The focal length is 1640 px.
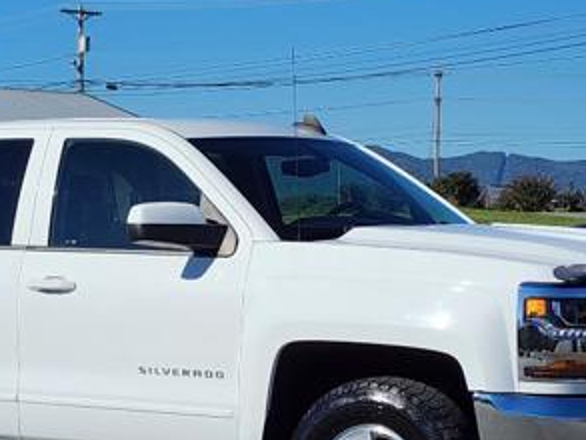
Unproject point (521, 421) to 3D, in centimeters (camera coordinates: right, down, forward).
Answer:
(86, 75, 631)

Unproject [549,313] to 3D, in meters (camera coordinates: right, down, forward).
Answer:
(0.97, 0.35, 6.36)

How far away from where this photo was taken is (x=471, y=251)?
21.8ft

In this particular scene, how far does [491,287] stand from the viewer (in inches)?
254

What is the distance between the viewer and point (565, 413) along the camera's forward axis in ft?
20.8

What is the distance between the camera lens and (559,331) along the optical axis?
6354mm

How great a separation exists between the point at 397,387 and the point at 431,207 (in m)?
1.62

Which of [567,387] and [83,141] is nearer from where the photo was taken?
[567,387]

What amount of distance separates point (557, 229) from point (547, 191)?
241 ft

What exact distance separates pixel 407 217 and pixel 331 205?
373 millimetres

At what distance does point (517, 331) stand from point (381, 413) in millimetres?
663

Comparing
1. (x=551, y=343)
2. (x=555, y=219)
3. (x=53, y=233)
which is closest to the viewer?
(x=551, y=343)

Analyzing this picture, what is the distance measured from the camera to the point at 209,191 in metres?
7.32

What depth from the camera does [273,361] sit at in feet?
22.5

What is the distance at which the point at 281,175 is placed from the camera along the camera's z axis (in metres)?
7.67

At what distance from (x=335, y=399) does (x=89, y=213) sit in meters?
1.60

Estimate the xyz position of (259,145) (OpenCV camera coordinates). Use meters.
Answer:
(-0.16, -0.36, 7.78)

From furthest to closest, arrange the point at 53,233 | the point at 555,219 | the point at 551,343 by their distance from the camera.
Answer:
the point at 555,219
the point at 53,233
the point at 551,343

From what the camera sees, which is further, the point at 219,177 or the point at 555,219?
the point at 555,219

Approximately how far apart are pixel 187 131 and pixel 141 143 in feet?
0.74

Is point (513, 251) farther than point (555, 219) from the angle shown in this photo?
No

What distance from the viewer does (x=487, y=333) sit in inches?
252

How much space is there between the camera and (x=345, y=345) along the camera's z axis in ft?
22.3
